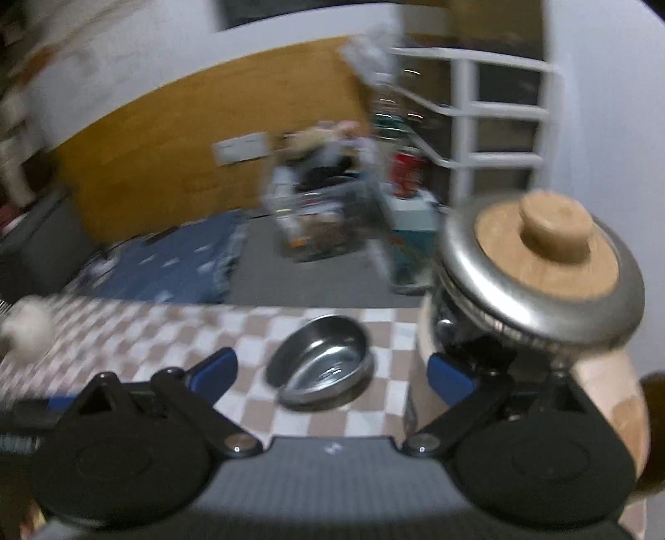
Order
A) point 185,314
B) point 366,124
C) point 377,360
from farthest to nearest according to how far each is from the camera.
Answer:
point 366,124
point 185,314
point 377,360

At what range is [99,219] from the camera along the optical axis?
1009 millimetres

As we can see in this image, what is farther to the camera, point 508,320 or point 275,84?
point 275,84

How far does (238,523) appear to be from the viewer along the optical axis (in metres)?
0.035

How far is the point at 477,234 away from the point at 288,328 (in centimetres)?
29.6

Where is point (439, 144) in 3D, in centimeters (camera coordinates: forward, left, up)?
(51.8, -19.8, 26.0)

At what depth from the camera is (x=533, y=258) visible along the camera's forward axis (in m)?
0.138

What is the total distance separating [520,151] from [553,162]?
8.3cm

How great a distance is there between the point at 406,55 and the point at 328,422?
2.307ft

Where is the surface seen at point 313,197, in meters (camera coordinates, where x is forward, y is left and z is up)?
(0.672, 0.046, 0.191)

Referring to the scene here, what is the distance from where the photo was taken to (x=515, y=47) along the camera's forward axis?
33.4 centimetres

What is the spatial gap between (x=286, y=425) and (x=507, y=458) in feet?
0.964

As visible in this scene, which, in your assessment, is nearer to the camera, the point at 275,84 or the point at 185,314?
the point at 185,314

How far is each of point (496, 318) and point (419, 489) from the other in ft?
0.312

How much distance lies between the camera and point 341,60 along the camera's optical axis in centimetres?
76.8

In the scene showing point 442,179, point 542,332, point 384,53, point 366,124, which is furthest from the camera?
point 366,124

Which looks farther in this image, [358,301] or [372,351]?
[358,301]

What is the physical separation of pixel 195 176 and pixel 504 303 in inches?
43.13

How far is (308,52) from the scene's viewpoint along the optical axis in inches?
29.32

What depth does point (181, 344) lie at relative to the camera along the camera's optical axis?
1.310 ft

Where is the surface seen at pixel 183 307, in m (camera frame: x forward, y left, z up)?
(0.456, 0.243, -0.040)

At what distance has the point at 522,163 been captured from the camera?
18.45 inches

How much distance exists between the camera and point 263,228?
0.981 meters
